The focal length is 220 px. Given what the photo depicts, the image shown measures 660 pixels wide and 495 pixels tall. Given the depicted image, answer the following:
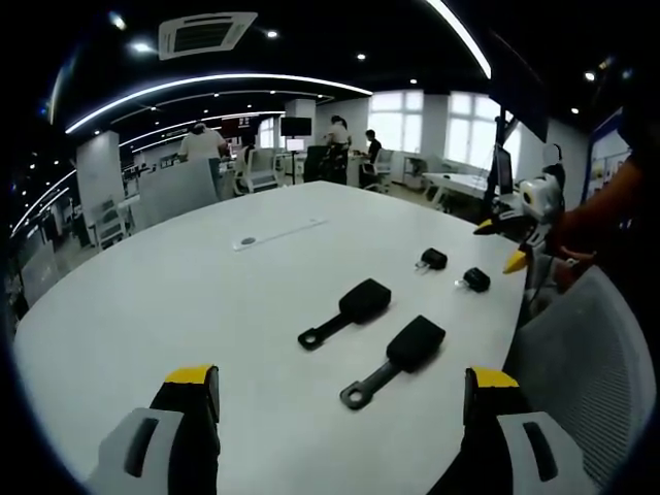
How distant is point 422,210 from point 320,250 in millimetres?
504

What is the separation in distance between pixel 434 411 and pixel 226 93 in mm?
6059

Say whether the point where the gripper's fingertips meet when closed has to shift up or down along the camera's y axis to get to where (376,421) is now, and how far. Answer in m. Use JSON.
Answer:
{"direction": "down", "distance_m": 0.110}

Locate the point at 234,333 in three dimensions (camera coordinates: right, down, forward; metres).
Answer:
(-0.159, 0.104, 0.285)

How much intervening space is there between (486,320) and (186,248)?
741mm

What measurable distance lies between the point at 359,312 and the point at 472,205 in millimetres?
2699

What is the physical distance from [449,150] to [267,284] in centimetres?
465.3

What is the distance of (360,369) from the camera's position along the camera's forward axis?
0.247 meters

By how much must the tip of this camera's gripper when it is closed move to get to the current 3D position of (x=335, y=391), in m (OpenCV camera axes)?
(-0.010, 0.088, 0.105)

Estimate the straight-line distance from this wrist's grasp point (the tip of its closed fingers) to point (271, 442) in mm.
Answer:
153

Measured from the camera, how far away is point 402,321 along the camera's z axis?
0.317m

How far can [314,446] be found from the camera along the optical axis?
6.37 inches

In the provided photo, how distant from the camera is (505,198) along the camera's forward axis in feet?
2.232

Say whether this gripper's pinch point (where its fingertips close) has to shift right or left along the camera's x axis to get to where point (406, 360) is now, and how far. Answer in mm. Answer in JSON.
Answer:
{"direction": "right", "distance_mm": 74}

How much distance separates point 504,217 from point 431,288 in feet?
0.678

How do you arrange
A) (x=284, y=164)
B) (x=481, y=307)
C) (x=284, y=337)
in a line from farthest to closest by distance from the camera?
(x=284, y=164) → (x=481, y=307) → (x=284, y=337)

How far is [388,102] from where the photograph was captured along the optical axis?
4106mm

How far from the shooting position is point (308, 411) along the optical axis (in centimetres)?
19.7

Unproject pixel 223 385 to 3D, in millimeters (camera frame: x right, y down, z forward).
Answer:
(-147, 150, 211)

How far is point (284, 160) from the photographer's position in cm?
375.5

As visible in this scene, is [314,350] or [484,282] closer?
[314,350]

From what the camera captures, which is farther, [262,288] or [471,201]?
[471,201]

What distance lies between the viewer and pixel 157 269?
0.416 m

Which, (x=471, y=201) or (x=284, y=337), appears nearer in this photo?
(x=284, y=337)

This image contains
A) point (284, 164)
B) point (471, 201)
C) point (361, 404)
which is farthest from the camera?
point (284, 164)

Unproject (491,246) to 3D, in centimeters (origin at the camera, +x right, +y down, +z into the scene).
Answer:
(45.5, -5.1, 55.0)

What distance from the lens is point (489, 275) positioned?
1.382 ft
